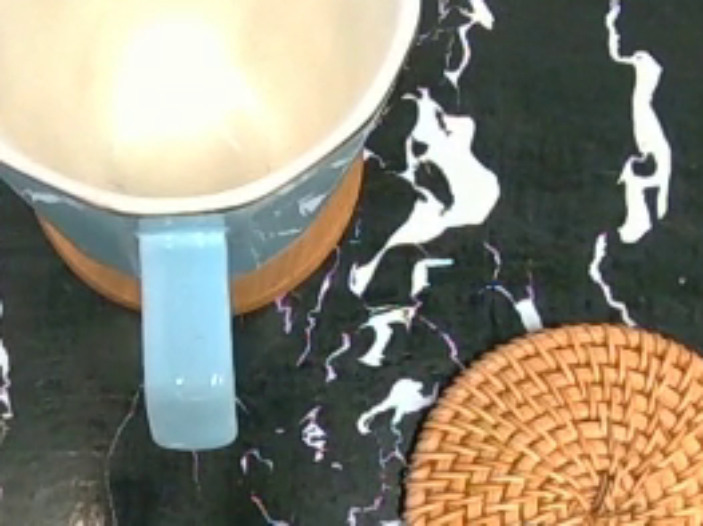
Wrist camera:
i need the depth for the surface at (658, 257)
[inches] about 11.6 in
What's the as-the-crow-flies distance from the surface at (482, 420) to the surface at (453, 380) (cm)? about 1.4 cm
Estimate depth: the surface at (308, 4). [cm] about 23.3 cm
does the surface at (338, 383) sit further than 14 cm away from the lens yes
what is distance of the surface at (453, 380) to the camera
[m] about 0.282 m
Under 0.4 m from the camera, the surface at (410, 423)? yes
